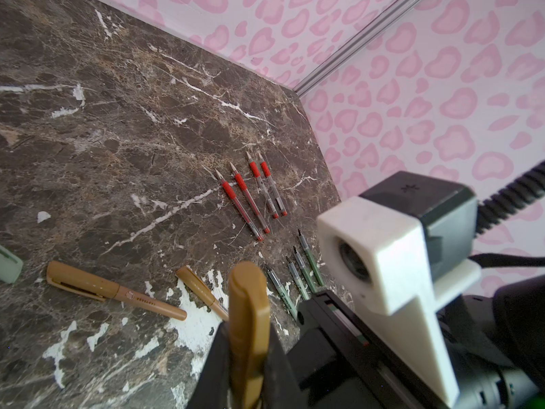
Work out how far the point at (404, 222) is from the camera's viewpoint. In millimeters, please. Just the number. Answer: 79
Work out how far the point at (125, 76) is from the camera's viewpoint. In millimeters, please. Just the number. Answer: 294
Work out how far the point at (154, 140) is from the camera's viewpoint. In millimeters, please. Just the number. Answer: 298
